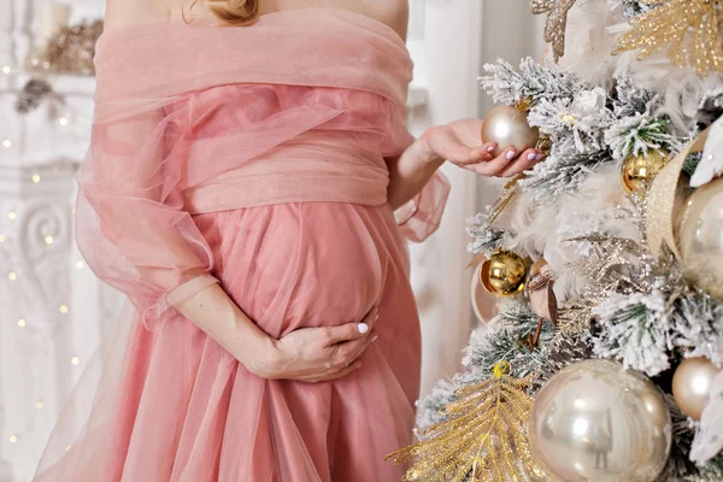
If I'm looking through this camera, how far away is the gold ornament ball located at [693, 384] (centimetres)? Close to 119.3 centimetres.
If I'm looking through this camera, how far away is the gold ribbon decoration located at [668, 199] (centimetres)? Close to 121.1 centimetres.
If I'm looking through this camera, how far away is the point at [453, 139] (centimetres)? Close to 169.9 centimetres.
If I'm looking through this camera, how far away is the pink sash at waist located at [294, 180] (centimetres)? Close to 162.2 centimetres.
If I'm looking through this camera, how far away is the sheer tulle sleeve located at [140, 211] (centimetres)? Close to 157.9 centimetres.
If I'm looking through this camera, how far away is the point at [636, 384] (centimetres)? Close to 122.4 centimetres.
